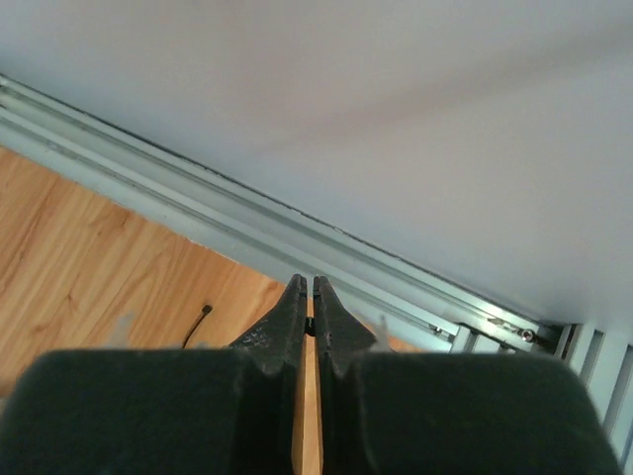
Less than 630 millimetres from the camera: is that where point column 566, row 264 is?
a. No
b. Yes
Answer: b. Yes
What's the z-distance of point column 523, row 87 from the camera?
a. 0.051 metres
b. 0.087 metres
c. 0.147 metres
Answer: c. 0.147 metres
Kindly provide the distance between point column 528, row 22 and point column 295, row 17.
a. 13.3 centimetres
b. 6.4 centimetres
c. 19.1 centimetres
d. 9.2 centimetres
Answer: d. 9.2 centimetres
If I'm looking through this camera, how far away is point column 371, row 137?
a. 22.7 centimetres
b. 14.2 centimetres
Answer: a. 22.7 centimetres
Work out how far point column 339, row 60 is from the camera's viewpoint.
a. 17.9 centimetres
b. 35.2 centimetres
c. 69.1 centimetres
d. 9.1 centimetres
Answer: a. 17.9 centimetres
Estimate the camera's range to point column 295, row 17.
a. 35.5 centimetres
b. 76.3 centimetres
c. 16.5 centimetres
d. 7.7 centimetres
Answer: c. 16.5 centimetres
